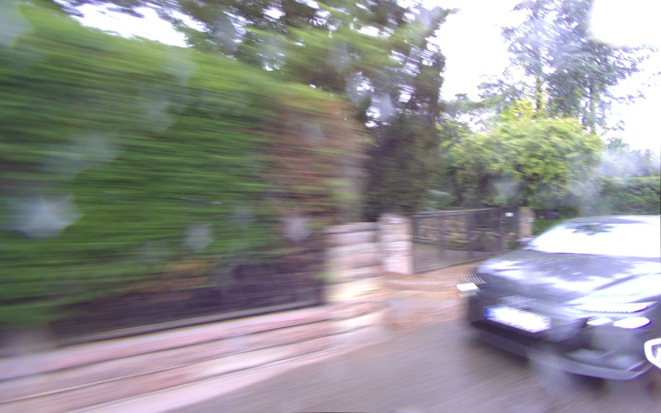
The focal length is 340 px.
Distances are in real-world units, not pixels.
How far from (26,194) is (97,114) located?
0.65 m

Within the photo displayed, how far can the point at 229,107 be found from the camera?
9.34 feet

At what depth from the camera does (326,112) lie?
357 centimetres

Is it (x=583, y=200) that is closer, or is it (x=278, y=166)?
(x=278, y=166)

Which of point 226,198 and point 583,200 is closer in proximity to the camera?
point 226,198

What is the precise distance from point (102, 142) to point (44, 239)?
698 mm

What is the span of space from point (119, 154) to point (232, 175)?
81 centimetres

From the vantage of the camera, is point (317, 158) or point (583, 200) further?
point (583, 200)

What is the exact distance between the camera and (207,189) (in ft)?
9.09

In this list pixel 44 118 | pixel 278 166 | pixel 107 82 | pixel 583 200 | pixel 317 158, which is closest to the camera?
pixel 44 118

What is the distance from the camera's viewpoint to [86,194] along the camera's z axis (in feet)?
7.56

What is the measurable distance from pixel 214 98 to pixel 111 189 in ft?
3.28

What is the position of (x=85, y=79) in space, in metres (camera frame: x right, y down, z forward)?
(-1.63, -0.82, 2.23)

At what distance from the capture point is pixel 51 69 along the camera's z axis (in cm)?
212

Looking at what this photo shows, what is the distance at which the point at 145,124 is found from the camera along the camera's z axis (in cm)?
245

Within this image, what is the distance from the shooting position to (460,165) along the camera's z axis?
474 inches

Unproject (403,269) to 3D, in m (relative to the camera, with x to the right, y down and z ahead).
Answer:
(1.71, 1.43, 8.22)

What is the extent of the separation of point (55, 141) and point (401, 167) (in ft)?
21.1

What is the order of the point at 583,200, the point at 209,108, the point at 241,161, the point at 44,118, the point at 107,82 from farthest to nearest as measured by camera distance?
the point at 583,200 > the point at 241,161 > the point at 209,108 > the point at 107,82 > the point at 44,118

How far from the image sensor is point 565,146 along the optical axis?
9702 millimetres

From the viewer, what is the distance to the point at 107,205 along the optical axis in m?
2.39

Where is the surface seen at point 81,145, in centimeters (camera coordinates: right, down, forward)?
(-167, -40, 225)

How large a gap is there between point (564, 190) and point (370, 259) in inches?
362
